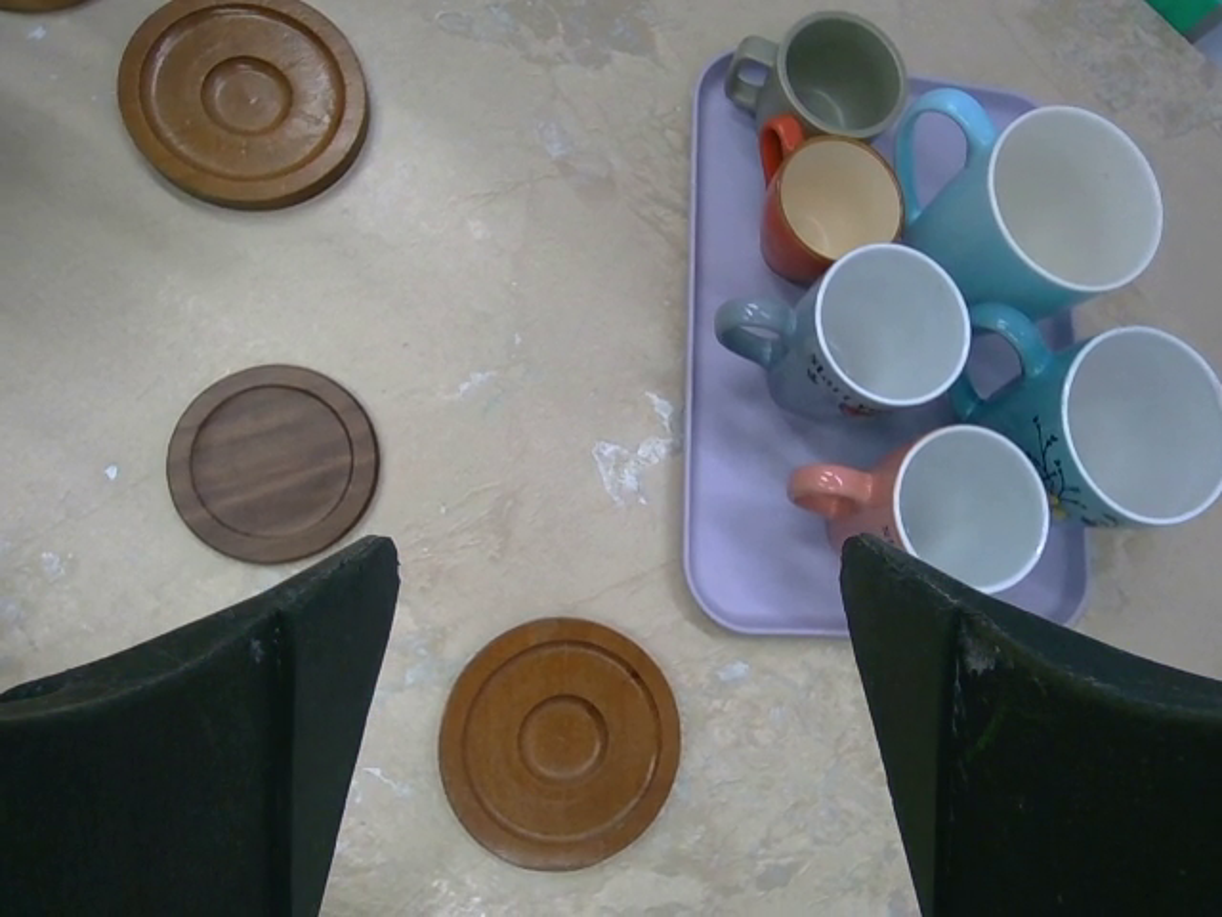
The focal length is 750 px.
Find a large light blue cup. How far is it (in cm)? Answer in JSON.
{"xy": [1045, 224], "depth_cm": 35.4}
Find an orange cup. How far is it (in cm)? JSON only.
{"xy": [833, 201], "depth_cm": 34.8}
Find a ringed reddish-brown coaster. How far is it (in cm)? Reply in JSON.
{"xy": [558, 744], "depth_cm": 33.8}
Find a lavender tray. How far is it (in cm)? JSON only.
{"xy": [760, 564], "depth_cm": 37.1}
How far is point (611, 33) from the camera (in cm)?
40.0
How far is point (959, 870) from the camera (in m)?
0.099
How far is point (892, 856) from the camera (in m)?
0.366
